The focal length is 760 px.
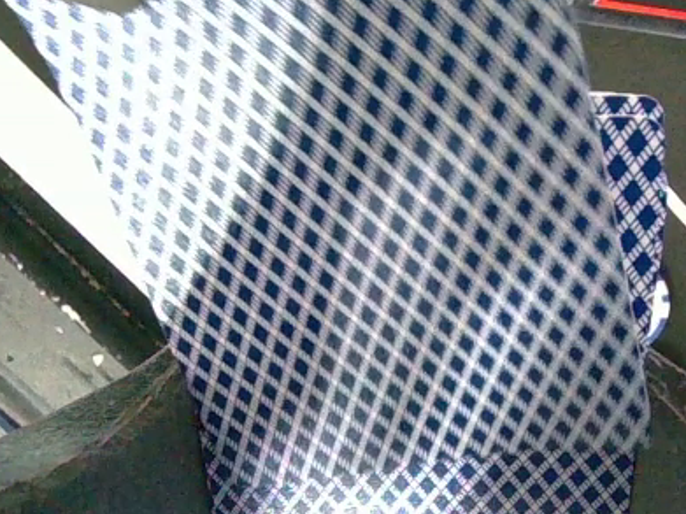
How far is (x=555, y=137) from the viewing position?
8.5 cm

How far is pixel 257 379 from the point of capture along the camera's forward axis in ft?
0.35

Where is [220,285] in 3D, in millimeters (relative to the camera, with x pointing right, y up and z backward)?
(-16, -4, -101)

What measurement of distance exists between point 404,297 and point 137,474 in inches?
1.50

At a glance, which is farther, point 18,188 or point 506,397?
point 18,188

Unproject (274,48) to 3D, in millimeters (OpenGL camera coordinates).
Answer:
(-7, 23, -85)

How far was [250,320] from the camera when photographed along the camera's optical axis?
4.03 inches

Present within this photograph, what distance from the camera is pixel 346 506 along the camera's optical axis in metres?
0.11

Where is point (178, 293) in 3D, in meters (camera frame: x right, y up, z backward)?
(-0.022, -0.005, -0.104)

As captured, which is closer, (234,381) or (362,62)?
(362,62)

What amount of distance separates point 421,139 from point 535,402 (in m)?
0.04

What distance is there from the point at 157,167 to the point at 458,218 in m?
0.04

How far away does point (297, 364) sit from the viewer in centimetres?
10.3

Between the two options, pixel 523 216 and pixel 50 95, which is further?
pixel 50 95

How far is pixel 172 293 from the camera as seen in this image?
10.4cm

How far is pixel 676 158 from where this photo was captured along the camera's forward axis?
0.768 ft

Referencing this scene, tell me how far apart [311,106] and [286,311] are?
0.091 feet

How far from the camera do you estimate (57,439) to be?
0.09 metres

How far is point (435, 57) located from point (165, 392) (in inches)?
2.25

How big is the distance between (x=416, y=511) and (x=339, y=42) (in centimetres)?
6.6

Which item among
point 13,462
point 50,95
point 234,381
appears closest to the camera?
point 13,462

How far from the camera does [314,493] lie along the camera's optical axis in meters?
0.11

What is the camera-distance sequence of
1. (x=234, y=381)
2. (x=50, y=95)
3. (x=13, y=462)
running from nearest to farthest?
(x=13, y=462), (x=234, y=381), (x=50, y=95)
